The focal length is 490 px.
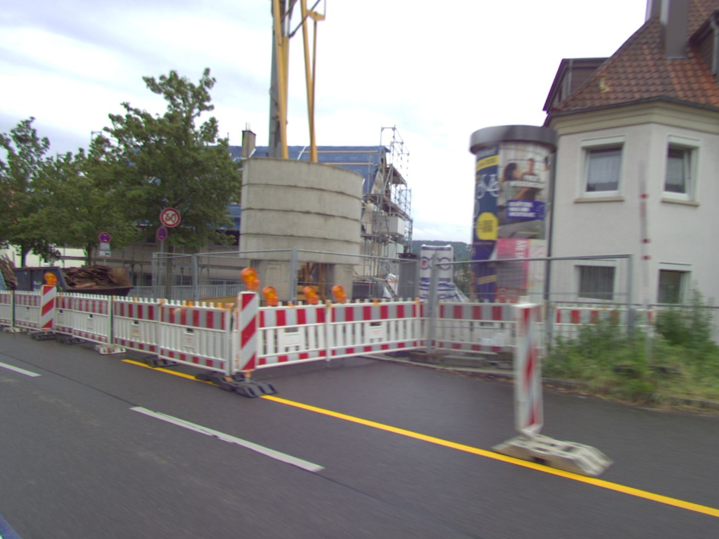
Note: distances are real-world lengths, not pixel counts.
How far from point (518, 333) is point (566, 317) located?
219 inches

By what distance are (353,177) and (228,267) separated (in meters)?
15.6

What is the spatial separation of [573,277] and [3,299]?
52.0 ft

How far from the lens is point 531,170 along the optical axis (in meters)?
8.49

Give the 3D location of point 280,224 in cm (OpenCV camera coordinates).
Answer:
(-187, -105, 1170)

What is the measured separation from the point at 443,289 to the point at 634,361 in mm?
9777

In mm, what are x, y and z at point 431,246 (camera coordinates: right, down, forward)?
(2506, -770, 16923)

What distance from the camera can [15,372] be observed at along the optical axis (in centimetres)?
789

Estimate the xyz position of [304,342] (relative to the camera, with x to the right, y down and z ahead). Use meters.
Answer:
(-0.89, 1.16, 7.97)

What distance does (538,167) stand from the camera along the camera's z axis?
8540mm

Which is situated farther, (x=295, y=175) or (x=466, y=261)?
(x=466, y=261)

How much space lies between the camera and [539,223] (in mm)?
8603

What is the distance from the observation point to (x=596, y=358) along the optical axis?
7.12 m

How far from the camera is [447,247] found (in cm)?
1754

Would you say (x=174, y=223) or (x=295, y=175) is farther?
(x=174, y=223)

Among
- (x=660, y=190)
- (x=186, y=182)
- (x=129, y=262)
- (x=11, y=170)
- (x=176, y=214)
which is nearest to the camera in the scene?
(x=660, y=190)

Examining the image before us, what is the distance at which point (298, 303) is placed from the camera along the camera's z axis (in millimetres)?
7930

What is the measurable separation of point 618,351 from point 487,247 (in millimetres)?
17498

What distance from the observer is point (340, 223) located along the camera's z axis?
12.4 metres

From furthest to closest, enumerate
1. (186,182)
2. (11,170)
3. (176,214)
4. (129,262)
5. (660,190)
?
(129,262) > (11,170) > (186,182) > (176,214) > (660,190)

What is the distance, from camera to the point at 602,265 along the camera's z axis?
11.9m

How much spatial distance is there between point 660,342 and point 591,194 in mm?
6576

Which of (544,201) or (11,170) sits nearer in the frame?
(544,201)
